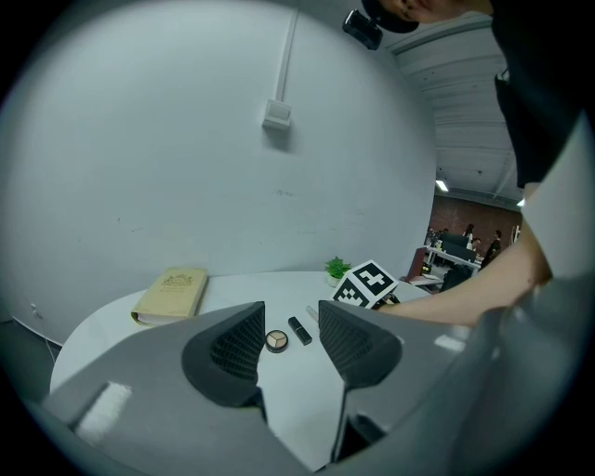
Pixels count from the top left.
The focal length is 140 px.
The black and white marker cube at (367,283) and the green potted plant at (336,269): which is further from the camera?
I'd go with the green potted plant.
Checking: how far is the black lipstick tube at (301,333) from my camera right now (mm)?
Around 280 millimeters.
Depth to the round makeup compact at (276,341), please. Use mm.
Estimated at 255 millimeters.
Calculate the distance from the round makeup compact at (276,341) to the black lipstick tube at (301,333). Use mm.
About 60 millimeters, straight-line.
